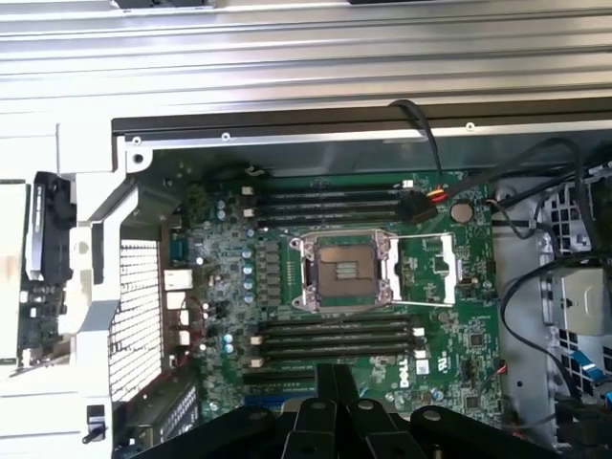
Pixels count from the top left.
Compute the depth of the ram located at column 37, row 234 in camera coordinates. (in metres)
Answer:
0.300 m
What's the depth of point column 163, row 404 in this frame in metres?
Answer:
0.281 m
point column 32, row 249 or point column 197, row 99 nearer to camera
Answer:
Point column 32, row 249
